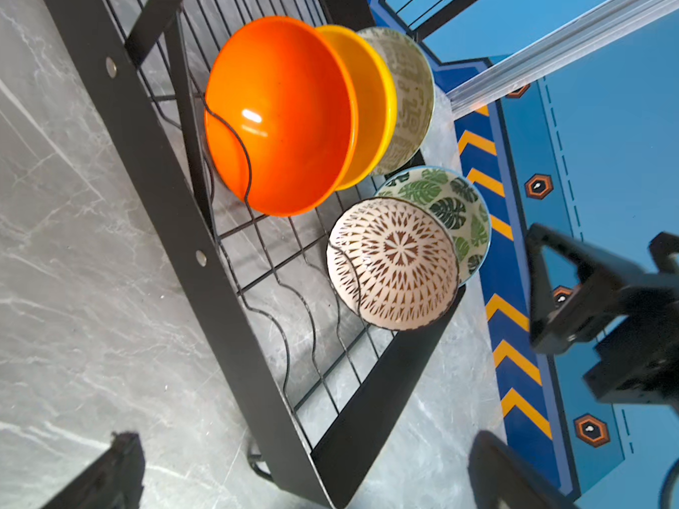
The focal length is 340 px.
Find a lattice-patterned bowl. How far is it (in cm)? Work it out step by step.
Position in the image: (393, 262)
Opposite edges: (389, 197), (396, 330)
Size in the image = √((396 − 389)² + (330 − 197)²) = 133 px
Actual size ≈ 11.1 cm
Depth = focal length × actual size / size in the image = 340 × 11.1 / 133 = 28.4 cm
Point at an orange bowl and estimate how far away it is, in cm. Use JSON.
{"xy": [279, 91], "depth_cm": 23.1}
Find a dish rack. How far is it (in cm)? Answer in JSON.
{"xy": [323, 374], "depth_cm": 29.9}
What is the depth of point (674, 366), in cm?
16.4
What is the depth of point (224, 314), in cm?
18.0
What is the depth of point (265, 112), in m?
0.242
